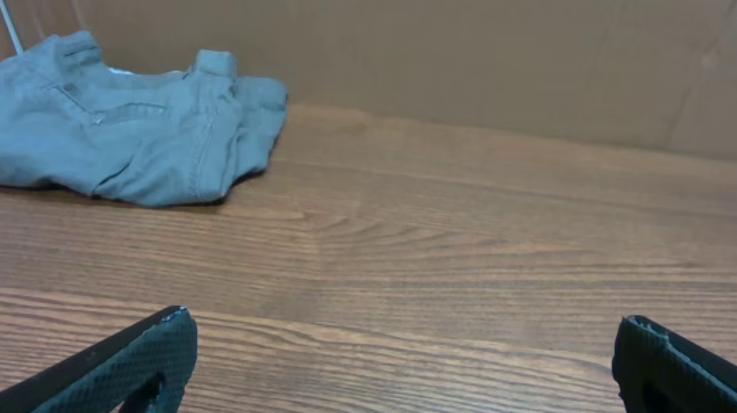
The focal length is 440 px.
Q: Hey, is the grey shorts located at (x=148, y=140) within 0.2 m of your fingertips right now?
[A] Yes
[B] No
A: [B] No
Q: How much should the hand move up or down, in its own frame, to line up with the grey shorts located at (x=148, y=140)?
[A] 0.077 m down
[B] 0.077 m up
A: [A] 0.077 m down
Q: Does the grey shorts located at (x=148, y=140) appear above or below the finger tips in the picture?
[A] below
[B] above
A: [B] above
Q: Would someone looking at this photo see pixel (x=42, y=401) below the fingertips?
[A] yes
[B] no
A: [A] yes
